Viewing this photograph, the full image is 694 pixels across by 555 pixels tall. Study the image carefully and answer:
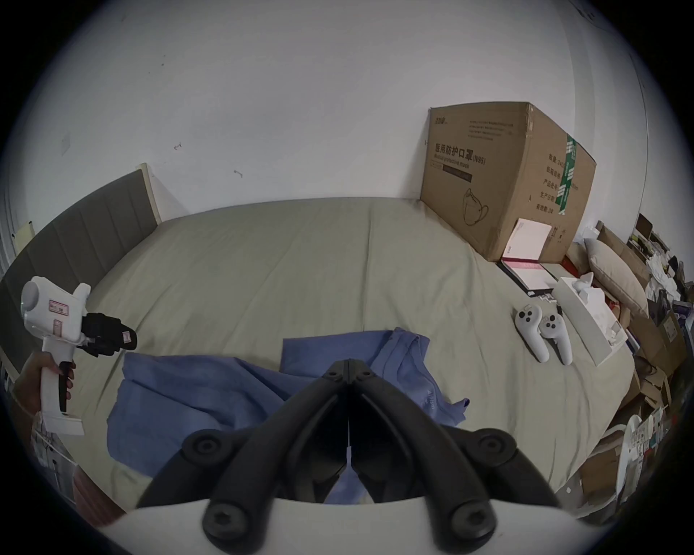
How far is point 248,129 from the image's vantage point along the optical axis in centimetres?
70.7

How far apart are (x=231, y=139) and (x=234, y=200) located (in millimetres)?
315

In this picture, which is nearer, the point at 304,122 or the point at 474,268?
the point at 474,268

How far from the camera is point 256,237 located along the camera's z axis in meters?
0.61

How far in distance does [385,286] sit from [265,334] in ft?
0.84

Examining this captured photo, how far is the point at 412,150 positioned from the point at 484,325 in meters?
0.89

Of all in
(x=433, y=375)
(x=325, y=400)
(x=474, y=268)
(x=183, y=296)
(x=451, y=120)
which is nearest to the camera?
(x=325, y=400)

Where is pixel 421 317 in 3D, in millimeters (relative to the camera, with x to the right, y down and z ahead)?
(139, 72, 360)

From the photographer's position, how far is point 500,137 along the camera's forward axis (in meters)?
0.39

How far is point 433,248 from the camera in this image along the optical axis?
569mm

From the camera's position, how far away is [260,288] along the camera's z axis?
16.38 inches

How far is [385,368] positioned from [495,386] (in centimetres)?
18.7

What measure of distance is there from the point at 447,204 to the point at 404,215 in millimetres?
200

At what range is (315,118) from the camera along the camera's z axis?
0.73 metres

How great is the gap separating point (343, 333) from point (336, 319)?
1.39 inches

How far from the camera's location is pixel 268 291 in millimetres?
408

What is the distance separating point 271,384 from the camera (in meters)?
0.25

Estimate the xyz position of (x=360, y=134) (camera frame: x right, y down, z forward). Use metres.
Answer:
(0.063, -0.658, 0.794)

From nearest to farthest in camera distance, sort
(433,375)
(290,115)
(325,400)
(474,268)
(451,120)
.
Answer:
(325,400)
(433,375)
(474,268)
(451,120)
(290,115)

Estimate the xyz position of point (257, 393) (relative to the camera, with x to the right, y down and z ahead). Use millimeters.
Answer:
(-122, 158, 236)

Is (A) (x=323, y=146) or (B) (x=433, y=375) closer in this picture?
(B) (x=433, y=375)

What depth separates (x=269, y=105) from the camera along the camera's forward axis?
2.143 feet

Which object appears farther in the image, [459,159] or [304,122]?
[304,122]
